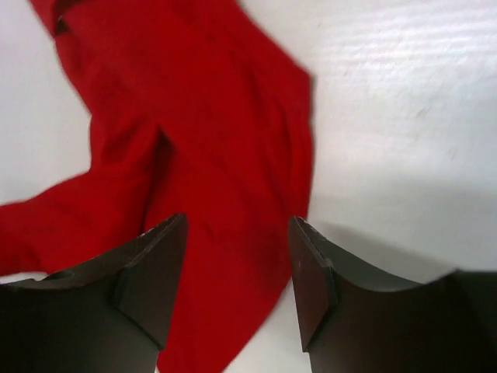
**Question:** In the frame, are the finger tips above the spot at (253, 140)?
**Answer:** no

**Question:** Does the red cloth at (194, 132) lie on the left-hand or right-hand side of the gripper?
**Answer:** left

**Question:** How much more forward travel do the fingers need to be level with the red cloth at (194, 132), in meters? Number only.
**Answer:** 0.081

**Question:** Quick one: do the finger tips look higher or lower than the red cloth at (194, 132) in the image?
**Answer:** lower

